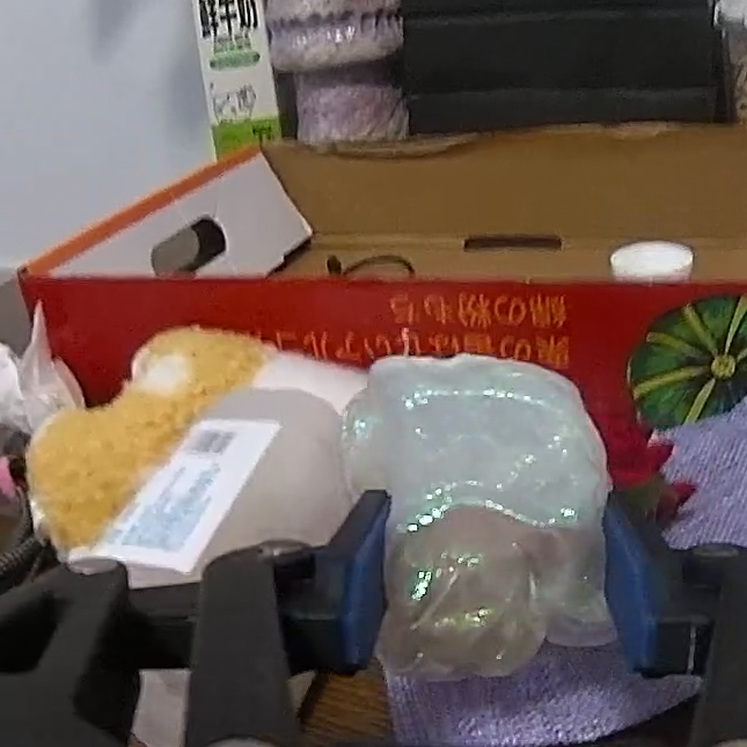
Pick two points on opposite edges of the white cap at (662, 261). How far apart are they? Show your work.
Real span ≈ 4.1 cm
Edges: (610, 261), (693, 261)
Span in the image = 693 − 610 = 83 px
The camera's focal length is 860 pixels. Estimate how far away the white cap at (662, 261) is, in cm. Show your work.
Depth = focal length × real span ÷ span in the image = 860 × 4.1 ÷ 83 = 42.5 cm
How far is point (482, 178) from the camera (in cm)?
50.6
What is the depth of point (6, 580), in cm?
24.4
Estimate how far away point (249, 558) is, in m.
0.095
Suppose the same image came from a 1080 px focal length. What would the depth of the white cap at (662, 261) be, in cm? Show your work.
Depth = focal length × real span ÷ span in the image = 1080 × 4.1 ÷ 83 = 53.3 cm
